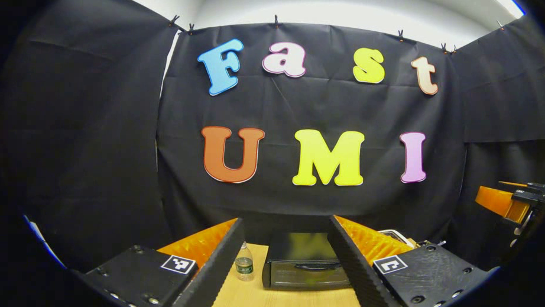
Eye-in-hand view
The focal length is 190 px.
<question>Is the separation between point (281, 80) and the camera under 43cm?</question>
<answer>No</answer>
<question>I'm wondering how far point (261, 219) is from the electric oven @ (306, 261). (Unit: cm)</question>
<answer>44.1cm</answer>
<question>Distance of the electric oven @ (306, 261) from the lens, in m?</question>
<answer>0.420m</answer>
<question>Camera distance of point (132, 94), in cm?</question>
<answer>62.6cm</answer>
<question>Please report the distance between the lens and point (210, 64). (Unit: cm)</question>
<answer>83.2cm</answer>
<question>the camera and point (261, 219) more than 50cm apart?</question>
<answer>Yes</answer>
